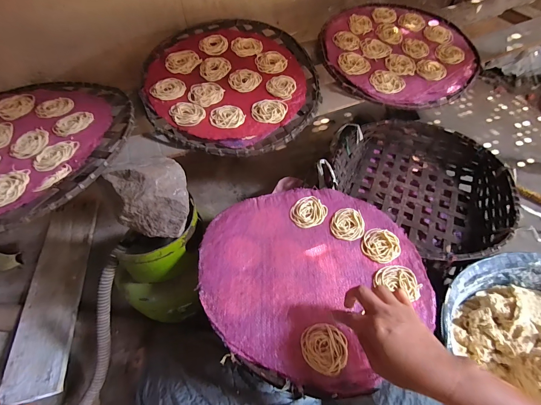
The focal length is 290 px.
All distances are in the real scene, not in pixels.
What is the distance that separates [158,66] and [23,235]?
700 millimetres

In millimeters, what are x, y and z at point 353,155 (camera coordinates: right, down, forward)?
(250, -141, 868)

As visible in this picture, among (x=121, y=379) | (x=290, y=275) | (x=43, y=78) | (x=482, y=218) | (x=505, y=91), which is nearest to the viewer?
(x=290, y=275)

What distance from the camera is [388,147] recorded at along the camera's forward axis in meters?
0.908

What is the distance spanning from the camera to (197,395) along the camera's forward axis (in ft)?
1.504

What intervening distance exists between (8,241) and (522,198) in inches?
60.78

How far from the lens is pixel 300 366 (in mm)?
398

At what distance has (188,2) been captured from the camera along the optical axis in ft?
2.645

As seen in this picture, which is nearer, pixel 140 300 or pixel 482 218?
pixel 140 300

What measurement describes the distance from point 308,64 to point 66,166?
21.74 inches

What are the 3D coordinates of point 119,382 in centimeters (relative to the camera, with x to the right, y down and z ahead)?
(-33.1, 39.6, 63.7)

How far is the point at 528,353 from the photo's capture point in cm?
53.1

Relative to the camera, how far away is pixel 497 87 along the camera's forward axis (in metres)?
1.204

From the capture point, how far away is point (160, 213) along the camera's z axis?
47.3cm

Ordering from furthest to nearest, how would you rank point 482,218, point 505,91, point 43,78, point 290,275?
point 505,91 > point 43,78 > point 482,218 > point 290,275

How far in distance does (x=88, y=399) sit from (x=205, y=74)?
714 millimetres

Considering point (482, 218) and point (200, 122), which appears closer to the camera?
point (200, 122)

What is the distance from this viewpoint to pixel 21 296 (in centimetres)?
77.4

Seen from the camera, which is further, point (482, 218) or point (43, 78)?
point (43, 78)

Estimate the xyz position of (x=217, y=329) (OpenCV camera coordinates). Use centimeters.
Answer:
(-7.7, 18.7, 42.7)

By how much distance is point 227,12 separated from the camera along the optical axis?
2.816ft

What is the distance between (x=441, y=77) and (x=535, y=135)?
645 millimetres

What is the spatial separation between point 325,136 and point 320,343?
844 mm
